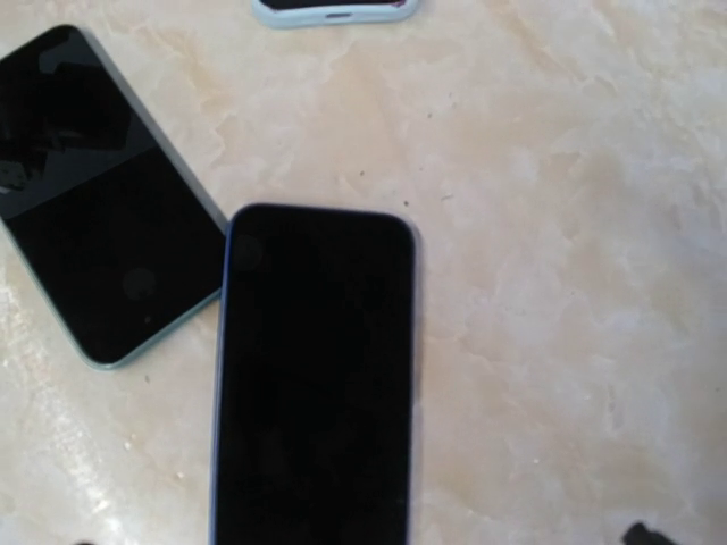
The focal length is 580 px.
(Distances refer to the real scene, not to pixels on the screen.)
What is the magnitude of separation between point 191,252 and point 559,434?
0.519 ft

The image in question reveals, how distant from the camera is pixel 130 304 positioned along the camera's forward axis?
0.678 feet

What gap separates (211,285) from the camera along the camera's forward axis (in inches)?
8.30

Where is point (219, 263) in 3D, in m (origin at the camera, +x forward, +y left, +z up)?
(0.213, 0.051, 0.003)

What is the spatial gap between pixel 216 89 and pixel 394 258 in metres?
0.105

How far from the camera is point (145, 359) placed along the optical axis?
0.694 feet

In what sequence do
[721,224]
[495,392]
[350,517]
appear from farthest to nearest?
[721,224] > [495,392] > [350,517]

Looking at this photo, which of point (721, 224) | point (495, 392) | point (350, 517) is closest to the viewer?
point (350, 517)

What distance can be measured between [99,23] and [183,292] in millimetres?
136

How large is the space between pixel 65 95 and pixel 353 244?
13.7 centimetres

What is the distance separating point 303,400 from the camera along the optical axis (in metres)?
0.204

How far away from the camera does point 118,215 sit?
0.214 m

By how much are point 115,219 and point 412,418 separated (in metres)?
0.137

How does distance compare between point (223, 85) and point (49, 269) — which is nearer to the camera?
point (49, 269)

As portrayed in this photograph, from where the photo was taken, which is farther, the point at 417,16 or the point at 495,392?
the point at 417,16

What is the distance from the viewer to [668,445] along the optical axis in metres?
0.218

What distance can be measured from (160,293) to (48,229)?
54mm

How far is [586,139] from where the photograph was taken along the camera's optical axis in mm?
243

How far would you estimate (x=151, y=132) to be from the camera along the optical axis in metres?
0.223

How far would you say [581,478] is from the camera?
213 millimetres

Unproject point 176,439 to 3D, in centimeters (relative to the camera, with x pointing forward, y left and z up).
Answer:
(20.6, 6.8, -6.2)

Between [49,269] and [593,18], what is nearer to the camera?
[49,269]

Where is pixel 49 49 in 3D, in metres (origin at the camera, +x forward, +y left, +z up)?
(0.227, 0.135, 0.098)
